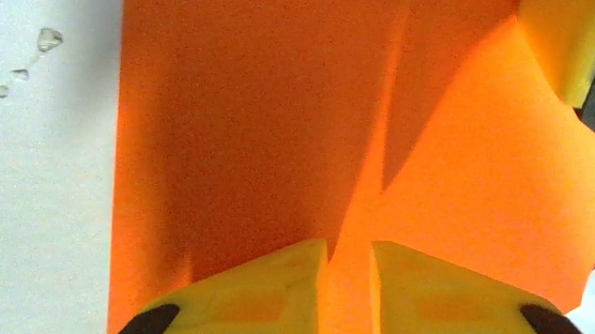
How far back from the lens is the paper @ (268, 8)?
8.2 cm
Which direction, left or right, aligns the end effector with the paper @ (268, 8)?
left
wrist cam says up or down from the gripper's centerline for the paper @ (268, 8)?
up
